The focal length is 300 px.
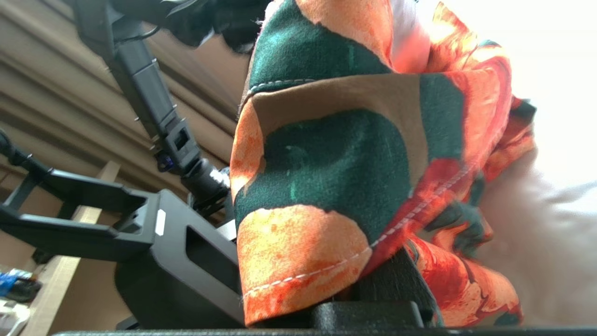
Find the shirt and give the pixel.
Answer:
(336, 164)

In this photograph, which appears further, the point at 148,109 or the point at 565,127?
the point at 148,109

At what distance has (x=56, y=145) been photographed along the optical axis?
1.578 metres

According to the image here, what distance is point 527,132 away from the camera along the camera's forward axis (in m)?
0.353

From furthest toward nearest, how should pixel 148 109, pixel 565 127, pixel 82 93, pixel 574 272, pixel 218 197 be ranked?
pixel 82 93
pixel 218 197
pixel 148 109
pixel 565 127
pixel 574 272

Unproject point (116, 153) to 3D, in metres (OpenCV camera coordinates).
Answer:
(-1.012, -0.081, 1.648)

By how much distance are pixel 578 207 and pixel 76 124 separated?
189.7 cm

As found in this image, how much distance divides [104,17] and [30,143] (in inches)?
60.66

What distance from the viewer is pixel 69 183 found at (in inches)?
13.28

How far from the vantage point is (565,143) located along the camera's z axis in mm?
324

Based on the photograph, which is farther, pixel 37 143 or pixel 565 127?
pixel 37 143

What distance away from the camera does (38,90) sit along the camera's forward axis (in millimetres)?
1379

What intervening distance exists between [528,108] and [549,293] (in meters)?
0.217

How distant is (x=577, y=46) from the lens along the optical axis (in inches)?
14.62

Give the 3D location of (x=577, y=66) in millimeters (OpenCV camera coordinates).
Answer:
(337, -123, 359)

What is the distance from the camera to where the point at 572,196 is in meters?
0.295

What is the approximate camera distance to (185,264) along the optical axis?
0.386 metres

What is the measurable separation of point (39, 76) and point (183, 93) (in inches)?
23.74
